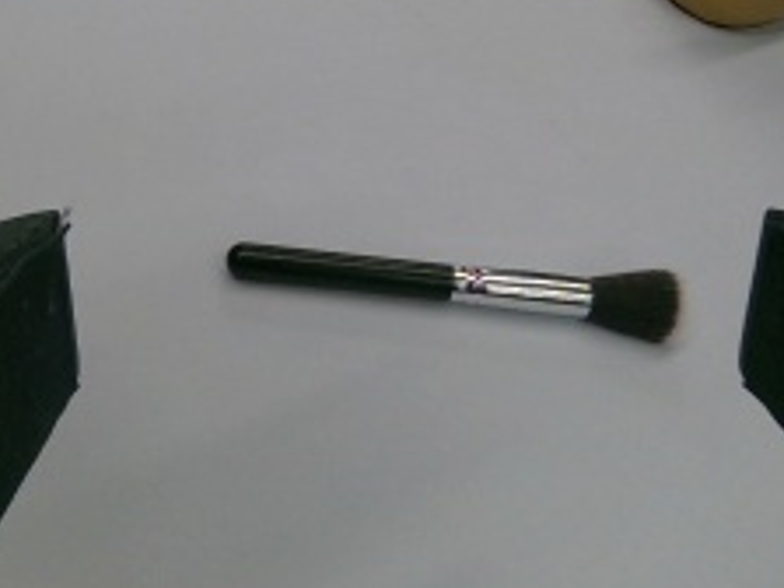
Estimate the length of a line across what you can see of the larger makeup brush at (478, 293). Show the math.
True span ≈ 14.2 cm
Edges: (238, 277), (678, 307)
Span in the image = sqrt((678 - 238)^2 + (307 - 277)^2) = 441 px
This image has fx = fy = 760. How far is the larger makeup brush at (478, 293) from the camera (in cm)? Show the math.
Distance from the camera = focal length * true span / span in the image = 760 * 14.2 / 441 = 24.5 cm
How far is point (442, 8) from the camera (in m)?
0.385
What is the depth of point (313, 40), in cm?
35.5
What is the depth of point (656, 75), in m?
0.359
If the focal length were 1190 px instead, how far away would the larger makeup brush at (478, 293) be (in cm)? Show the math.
Distance from the camera = focal length * true span / span in the image = 1190 * 14.2 / 441 = 38.3 cm
